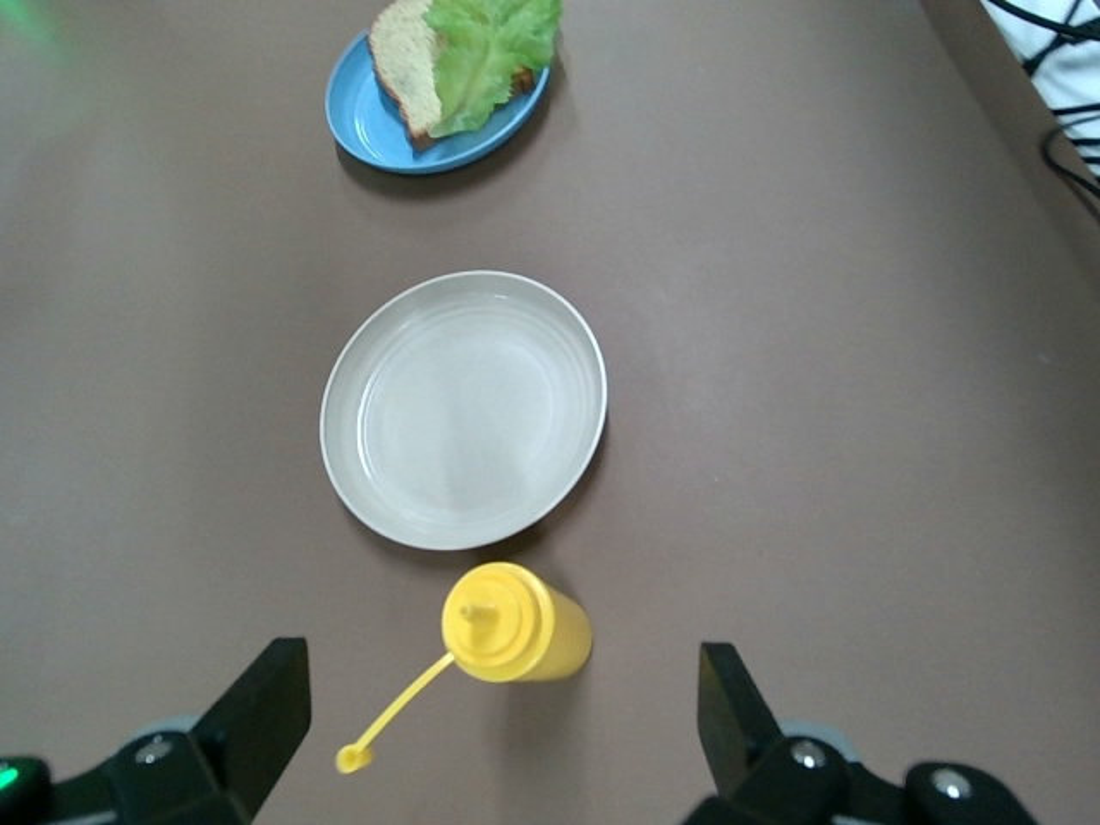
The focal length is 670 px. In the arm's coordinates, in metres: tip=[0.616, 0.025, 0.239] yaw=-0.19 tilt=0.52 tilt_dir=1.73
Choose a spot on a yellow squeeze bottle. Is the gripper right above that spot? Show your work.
Yellow squeeze bottle: pixel (513, 628)
Where the gripper would land: (615, 666)
Offset right in the picture ≈ -0.023 m
Offset up in the picture ≈ 0.013 m
Picture right, in the arm's axes = (cos(yaw), sin(yaw)) = (cos(-0.19), sin(-0.19)) = (0.982, -0.189)
Picture up, in the arm's axes = (-sin(yaw), cos(yaw)) = (0.189, 0.982)
Move = offset right · picture right + offset up · picture up = -0.023 · (0.982, -0.189) + 0.013 · (0.189, 0.982) = (-0.020, 0.017) m
New position = tip + move = (0.616, 0.025) + (-0.020, 0.017) = (0.596, 0.042) m
Length of the move = √((-0.020)² + 0.017²) = 0.026 m
Lined up (within 0.02 m)? 0.026 ≥ 0.02, so no
